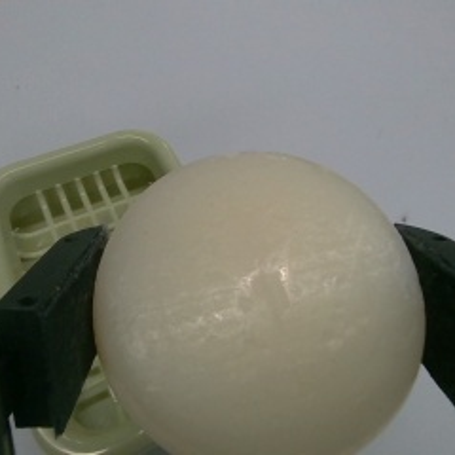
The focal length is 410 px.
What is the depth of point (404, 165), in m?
0.23
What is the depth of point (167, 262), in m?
0.07
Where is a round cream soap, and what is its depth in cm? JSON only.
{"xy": [260, 306], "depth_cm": 6.8}
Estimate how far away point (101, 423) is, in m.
0.14
